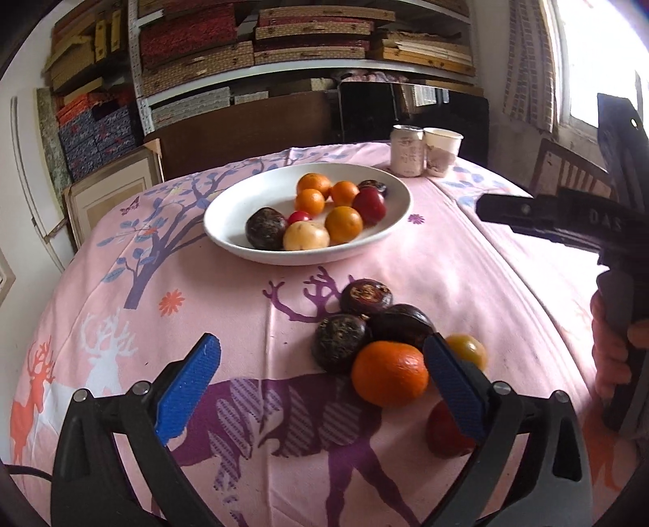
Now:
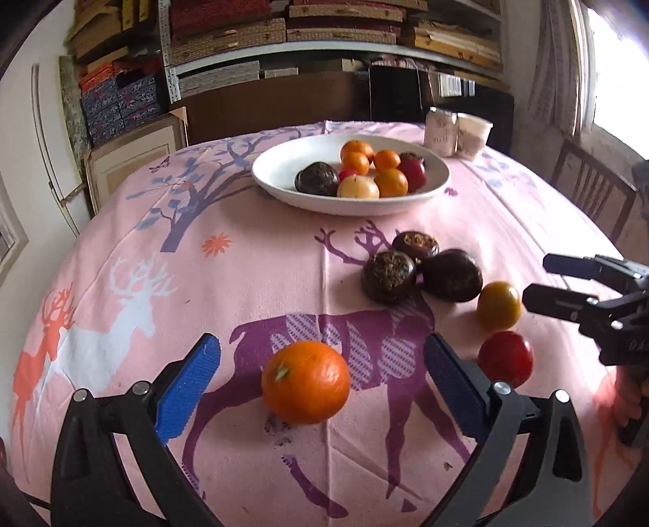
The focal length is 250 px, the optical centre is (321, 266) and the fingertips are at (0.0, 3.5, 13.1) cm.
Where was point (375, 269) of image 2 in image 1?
[323, 339]
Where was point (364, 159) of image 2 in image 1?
[318, 195]
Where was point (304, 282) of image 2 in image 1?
[249, 344]
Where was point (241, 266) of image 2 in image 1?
[192, 327]
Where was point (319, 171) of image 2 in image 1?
[263, 220]
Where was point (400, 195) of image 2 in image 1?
[351, 237]
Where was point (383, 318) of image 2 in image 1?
[327, 381]
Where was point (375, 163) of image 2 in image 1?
[332, 197]
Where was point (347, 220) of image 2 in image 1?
[296, 269]
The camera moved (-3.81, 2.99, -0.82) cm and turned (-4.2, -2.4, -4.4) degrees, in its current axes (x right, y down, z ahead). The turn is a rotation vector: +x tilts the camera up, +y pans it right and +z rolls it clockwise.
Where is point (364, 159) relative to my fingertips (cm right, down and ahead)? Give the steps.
In image 1: (318, 195)
Lens distortion: too large to triangulate
Estimated depth ~ 28.5 cm
Right of the camera ~ 5.4 cm
Down from the camera ~ -13.3 cm
Offset = (right, down, depth) - fingertips = (5.4, -13.3, 28.5) - (0.0, 3.5, 13.1) = (5.4, -16.8, 15.4) cm
Between the fingers? no
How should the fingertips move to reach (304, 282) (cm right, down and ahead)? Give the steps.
In image 1: (249, 344)
Lens distortion: too large to triangulate
Estimated depth ~ 19.3 cm
Right of the camera = (x - centre x) * depth / focal length = (304 - 321) * 19.3 / 250 = -1.3 cm
Down from the camera = (y - centre y) * depth / focal length = (282 - 266) * 19.3 / 250 = 1.2 cm
Offset = (right, down, depth) - fingertips = (-1.3, 1.2, 19.3) - (0.0, 3.5, 13.1) = (-1.3, -2.3, 6.2) cm
Between the fingers? no
